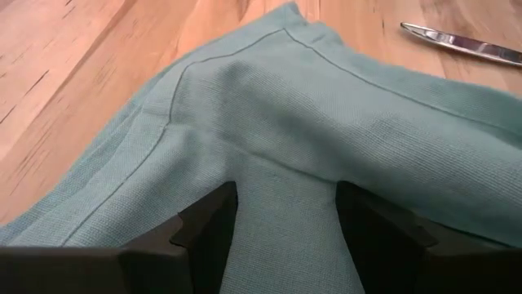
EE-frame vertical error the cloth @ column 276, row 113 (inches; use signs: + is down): -1.2
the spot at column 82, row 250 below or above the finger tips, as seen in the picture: below
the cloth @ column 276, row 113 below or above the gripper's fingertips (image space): above
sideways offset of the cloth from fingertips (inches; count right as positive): -0.2
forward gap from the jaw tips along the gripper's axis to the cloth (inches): 0.7
